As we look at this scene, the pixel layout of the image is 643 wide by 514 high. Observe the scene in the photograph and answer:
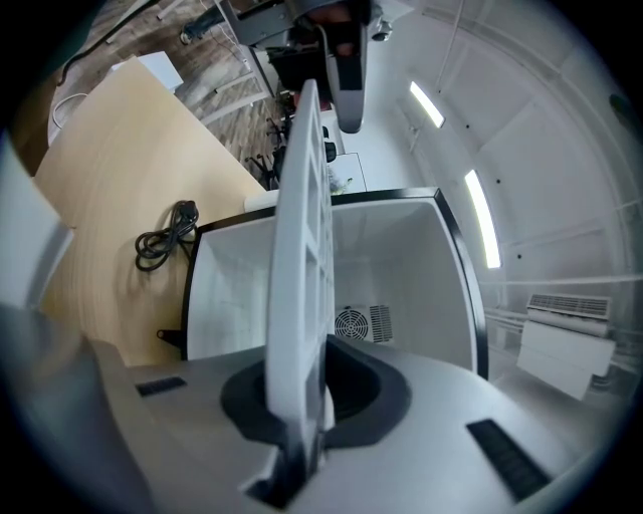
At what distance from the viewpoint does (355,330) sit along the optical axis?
1.068ft

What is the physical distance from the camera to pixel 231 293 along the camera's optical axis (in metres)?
0.295

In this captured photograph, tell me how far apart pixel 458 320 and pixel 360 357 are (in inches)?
7.18

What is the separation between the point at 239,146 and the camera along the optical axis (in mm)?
1564

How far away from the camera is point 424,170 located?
257.2cm

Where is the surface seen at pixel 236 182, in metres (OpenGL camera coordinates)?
(-0.284, 0.254, -0.434)

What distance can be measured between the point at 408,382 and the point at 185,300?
1.031 feet

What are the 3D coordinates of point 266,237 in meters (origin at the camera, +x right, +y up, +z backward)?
(-0.099, 0.038, -0.259)

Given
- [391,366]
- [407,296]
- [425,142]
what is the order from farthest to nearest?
[425,142] → [407,296] → [391,366]

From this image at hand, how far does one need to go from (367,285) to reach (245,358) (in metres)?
0.339

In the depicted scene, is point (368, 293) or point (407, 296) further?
point (368, 293)

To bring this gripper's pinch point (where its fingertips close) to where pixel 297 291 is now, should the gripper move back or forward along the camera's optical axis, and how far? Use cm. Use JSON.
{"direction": "back", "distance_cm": 5.5}

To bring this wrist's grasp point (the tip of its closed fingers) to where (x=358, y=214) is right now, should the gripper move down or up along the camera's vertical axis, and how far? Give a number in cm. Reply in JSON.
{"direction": "up", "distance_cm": 12.1}

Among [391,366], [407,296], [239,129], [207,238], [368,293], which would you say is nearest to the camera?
[391,366]

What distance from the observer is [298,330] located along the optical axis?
48 millimetres

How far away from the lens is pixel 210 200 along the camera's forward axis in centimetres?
31.7

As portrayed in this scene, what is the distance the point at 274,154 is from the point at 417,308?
221.2cm

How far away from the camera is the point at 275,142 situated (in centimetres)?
268.0

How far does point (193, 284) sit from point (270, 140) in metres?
3.372

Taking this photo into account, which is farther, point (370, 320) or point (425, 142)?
point (425, 142)

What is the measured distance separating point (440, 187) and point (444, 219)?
3333 millimetres

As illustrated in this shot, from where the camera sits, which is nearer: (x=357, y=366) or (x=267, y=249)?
(x=357, y=366)

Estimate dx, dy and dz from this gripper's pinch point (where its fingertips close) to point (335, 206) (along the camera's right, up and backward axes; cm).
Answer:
(2.6, 13.0, -10.9)

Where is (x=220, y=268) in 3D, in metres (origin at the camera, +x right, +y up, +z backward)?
(-0.206, -0.020, -0.274)

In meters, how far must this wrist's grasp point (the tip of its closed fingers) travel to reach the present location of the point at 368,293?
0.285

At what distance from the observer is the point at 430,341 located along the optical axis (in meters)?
0.209

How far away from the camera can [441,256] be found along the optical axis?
0.188m
